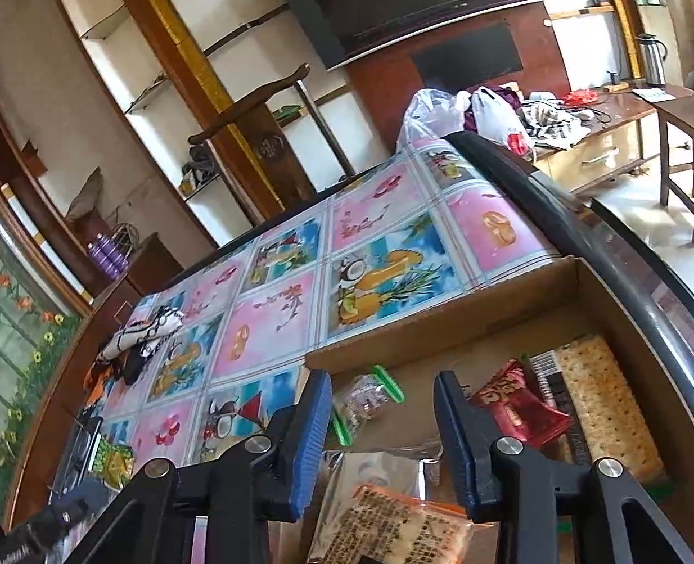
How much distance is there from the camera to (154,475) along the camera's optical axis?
6.4cm

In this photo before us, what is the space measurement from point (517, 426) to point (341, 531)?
9.5cm

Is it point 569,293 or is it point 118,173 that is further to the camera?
point 118,173

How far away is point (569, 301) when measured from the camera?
0.194 metres

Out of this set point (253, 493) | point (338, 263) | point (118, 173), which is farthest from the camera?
point (118, 173)

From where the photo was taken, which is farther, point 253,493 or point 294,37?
point 294,37

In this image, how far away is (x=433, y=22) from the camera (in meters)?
1.111

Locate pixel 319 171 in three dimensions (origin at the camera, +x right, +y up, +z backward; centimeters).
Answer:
(-13.2, 50.8, -154.0)

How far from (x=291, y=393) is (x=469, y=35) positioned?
5.371 feet

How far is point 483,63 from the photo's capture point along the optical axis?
4.208ft

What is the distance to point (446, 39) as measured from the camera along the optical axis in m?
1.215

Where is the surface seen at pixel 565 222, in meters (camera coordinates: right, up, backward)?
(0.191, 0.054, -0.257)

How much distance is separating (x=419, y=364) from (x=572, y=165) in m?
1.405

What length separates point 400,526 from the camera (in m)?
0.119

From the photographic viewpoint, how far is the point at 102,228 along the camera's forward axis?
150.0 cm

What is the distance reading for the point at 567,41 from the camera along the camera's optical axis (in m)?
1.194

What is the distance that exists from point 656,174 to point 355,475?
1.910 metres

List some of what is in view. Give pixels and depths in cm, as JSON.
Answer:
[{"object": "cardboard box", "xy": [526, 296], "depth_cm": 19.8}]
